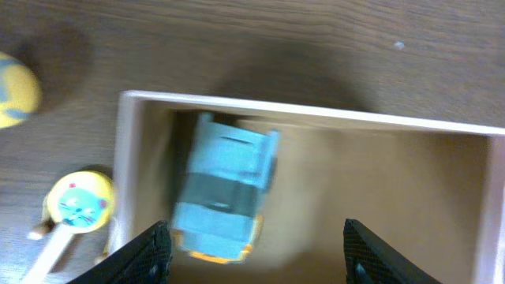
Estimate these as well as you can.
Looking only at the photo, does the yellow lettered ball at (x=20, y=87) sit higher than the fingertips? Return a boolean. true
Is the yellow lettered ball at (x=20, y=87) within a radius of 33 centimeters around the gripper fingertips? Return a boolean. true
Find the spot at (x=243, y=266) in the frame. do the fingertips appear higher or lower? higher
